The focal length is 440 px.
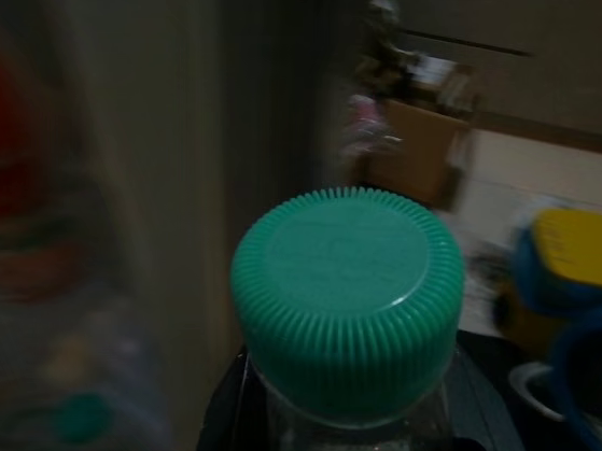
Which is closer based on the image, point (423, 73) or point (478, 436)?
point (478, 436)

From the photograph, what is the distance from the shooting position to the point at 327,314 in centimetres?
5.8

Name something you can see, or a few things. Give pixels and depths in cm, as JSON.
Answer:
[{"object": "teal cap", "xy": [347, 298], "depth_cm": 5.9}]

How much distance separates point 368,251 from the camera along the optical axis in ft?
0.21

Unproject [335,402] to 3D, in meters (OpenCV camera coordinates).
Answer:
(0.005, 0.025, 0.060)

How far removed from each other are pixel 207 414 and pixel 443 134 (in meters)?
0.85

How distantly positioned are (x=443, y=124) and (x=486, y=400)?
836mm

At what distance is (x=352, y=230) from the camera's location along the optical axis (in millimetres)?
68

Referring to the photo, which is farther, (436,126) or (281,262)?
(436,126)

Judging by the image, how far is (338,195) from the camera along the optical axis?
7.5 centimetres

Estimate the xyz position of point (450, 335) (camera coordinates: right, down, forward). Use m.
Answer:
(0.021, 0.016, 0.061)

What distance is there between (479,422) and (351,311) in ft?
0.11

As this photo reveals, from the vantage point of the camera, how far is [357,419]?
62mm

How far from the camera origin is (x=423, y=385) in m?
0.06

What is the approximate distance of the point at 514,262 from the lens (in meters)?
0.90

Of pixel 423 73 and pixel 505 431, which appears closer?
pixel 505 431

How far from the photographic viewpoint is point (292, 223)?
0.07 meters

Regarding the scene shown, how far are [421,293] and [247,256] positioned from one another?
0.03 meters
